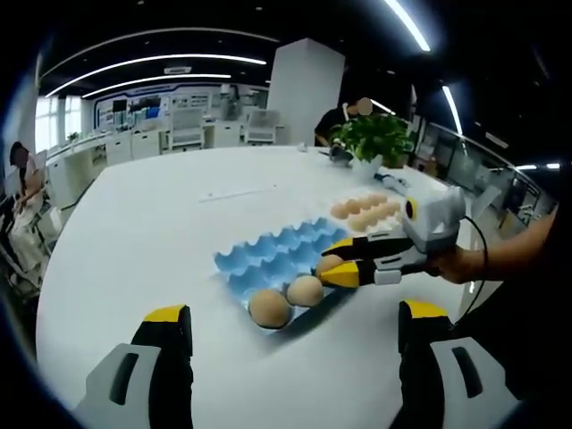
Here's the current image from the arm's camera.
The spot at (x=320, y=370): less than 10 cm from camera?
No

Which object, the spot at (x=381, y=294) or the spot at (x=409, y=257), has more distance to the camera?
The spot at (x=381, y=294)

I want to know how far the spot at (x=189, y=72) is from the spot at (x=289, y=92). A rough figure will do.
390 cm

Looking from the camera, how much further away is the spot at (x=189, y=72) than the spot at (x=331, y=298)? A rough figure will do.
365 cm

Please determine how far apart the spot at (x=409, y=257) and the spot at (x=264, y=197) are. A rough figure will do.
40 cm

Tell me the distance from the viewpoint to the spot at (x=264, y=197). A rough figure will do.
51 cm

